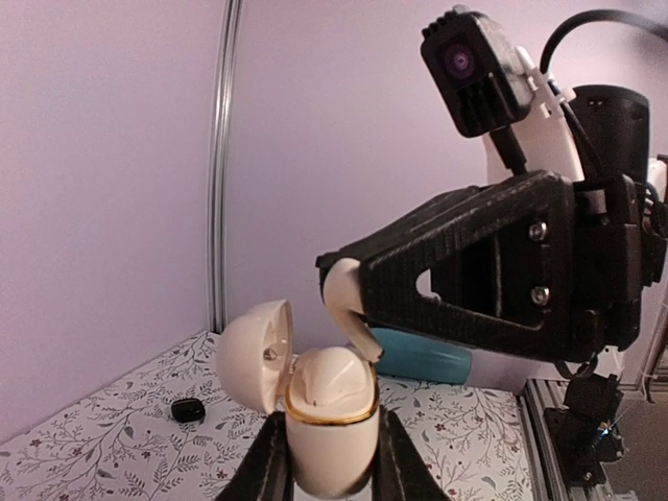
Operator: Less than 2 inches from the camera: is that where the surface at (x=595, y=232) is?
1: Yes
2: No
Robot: 2
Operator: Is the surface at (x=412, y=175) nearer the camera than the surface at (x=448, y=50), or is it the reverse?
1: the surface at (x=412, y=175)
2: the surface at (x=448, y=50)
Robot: 2
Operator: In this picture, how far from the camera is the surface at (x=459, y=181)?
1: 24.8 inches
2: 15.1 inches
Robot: 1
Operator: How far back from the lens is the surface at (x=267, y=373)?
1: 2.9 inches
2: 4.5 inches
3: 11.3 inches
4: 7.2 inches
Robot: 1
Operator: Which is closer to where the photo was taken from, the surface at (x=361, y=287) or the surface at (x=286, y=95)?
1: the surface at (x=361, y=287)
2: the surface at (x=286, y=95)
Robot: 1
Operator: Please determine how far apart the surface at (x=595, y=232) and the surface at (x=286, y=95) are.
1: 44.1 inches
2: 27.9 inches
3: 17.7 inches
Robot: 2
